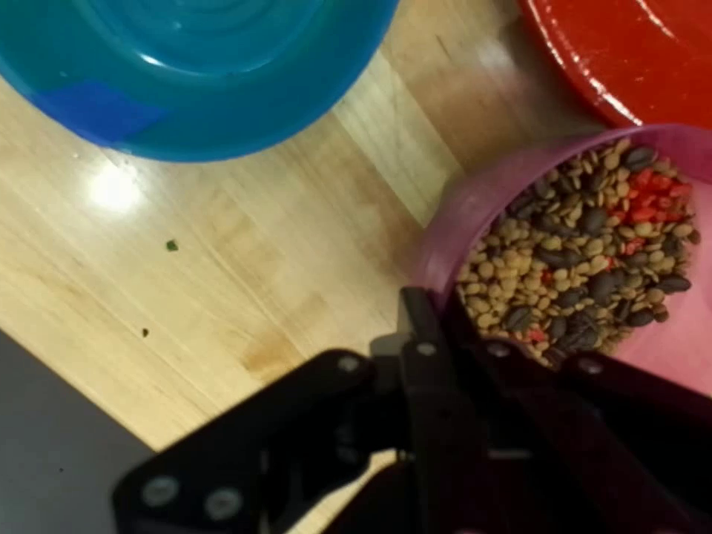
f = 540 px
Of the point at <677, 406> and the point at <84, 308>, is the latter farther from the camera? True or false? True.
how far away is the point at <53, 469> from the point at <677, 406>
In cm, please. 183.3 cm.
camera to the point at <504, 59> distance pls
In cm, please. 19.8 cm.
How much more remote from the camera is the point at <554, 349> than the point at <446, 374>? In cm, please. 10.4 cm.
